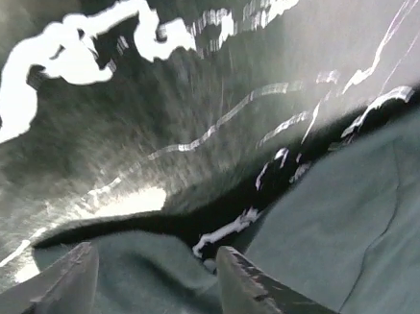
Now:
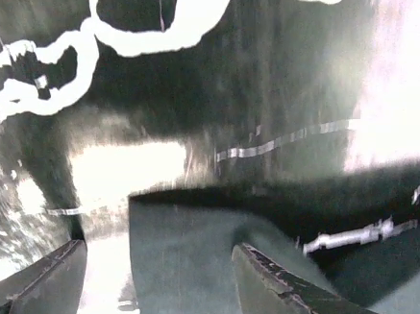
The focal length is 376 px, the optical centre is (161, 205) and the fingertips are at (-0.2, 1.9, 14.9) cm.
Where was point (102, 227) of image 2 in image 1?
[20, 274]
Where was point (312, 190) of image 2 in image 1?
[172, 202]
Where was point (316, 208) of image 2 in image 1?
[183, 215]
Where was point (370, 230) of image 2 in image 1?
[240, 220]
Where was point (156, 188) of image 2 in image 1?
[48, 234]
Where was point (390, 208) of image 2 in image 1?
[244, 199]
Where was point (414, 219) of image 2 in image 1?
[272, 201]
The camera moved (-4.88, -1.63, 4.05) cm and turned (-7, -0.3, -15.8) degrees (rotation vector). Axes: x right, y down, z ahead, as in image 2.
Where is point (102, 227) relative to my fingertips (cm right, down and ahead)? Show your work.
Match in image 1: (20, 274)
Lens distortion: small
Corrected for the turn = (20, 274) rotated by (7, 0.3, 15.8) degrees = (16, 188)
Parallax in x = 16 − 102 = -86 px
Pixels from centre = 16 − 161 = -145 px
Depth = (focal length × move right − pixels from centre × move ahead) ÷ parallax = (376 × (-4.88) − (-145) × 4.05) ÷ (-86) = (-1834.88 − (-587.25)) ÷ (-86) = -1247.63 ÷ (-86) = 14.5 cm
Right of the camera = (x − centre x) × depth ÷ focal length = (102 − 161) × 14.5 ÷ 376 = -2.3 cm
Down from the camera = (y − centre y) × depth ÷ focal length = (227 − 205) × 14.5 ÷ 376 = 0.8 cm
Offset = (right, down, depth) − fingertips = (-2.3, 0.8, 14.5) − (-0.2, 1.9, 14.9) = (-2.1, -1.1, -0.4) cm
If I closed now, would that point be between the fingertips? maybe
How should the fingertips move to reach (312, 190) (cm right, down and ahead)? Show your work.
Match in image 1: (172, 202)
Lens distortion: small
Corrected for the turn = (172, 202) rotated by (7, 0.3, 15.8) degrees = (181, 160)
Parallax in x = 181 − 312 = -131 px
Pixels from centre = 181 − 161 = 20 px
Depth = (focal length × move right − pixels from centre × move ahead) ÷ parallax = (376 × (-4.88) − 20 × 4.05) ÷ (-131) = (-1834.88 − 81) ÷ (-131) = -1915.88 ÷ (-131) = 14.6 cm
Right of the camera = (x − centre x) × depth ÷ focal length = (312 − 161) × 14.6 ÷ 376 = 5.9 cm
Down from the camera = (y − centre y) × depth ÷ focal length = (190 − 205) × 14.6 ÷ 376 = -0.6 cm
Offset = (right, down, depth) − fingertips = (5.9, -0.6, 14.6) − (-0.2, 1.9, 14.9) = (6.1, -2.5, -0.3) cm
If I closed now, would that point be between the fingertips? no
